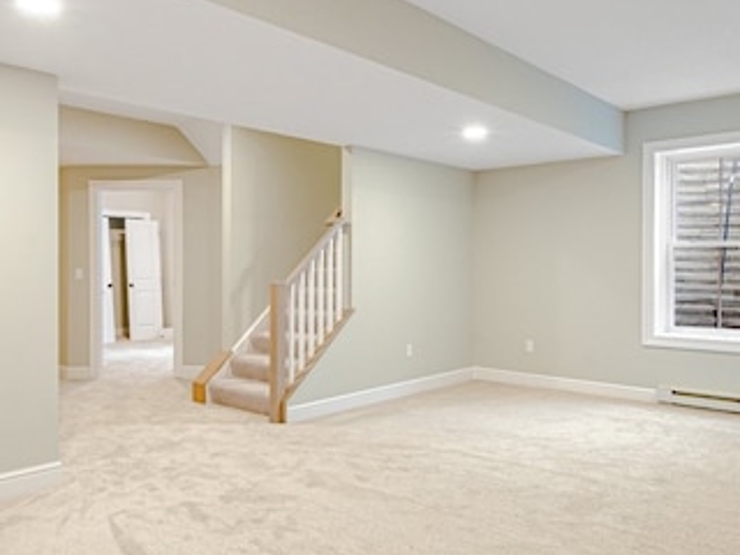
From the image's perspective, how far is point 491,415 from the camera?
17.5ft

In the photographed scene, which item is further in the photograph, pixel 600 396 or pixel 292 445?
pixel 600 396

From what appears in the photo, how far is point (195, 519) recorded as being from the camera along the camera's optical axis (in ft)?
10.2

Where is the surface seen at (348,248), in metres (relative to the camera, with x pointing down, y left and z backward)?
(-0.25, 0.19, -5.54)

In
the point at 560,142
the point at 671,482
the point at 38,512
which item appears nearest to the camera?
the point at 38,512

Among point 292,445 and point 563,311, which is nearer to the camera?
point 292,445

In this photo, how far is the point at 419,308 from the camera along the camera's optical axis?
6240 mm

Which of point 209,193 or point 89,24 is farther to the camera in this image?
point 209,193

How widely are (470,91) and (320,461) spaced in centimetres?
233

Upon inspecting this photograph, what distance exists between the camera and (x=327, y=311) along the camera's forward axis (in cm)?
543

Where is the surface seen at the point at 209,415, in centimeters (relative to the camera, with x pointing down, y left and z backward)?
(103, 124, -519)

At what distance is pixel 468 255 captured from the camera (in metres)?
6.87

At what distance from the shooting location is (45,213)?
341 centimetres

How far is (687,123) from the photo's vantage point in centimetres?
561

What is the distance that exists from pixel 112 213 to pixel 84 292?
11.6 feet

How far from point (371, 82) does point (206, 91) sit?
95 centimetres

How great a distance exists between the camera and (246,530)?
2.99 metres

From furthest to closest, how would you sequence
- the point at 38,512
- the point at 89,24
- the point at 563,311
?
the point at 563,311
the point at 38,512
the point at 89,24

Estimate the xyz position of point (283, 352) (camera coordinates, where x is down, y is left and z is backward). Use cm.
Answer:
(54, 65, -500)

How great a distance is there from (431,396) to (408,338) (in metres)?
0.54

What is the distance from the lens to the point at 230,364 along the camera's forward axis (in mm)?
5883

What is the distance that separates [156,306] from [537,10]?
8178 mm

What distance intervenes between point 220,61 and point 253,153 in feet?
9.89
